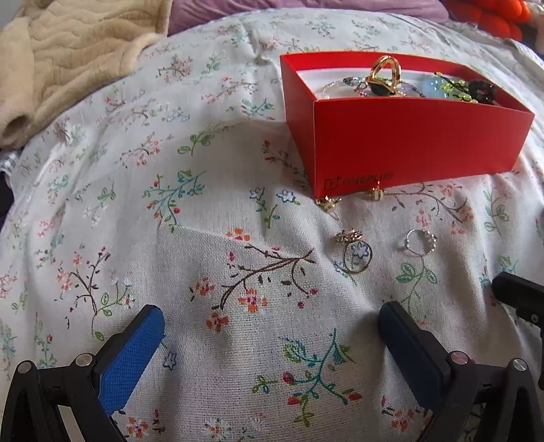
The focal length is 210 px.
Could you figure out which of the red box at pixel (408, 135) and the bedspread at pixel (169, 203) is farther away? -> The bedspread.
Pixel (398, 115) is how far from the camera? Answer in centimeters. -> 9.9 centimeters.
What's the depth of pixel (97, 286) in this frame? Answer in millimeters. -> 119 millimeters.
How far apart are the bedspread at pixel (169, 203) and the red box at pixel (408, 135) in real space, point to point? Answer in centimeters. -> 14.0 centimeters.
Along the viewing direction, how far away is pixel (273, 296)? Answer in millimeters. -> 106 millimeters.
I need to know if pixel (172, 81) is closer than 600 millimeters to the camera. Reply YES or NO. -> YES.
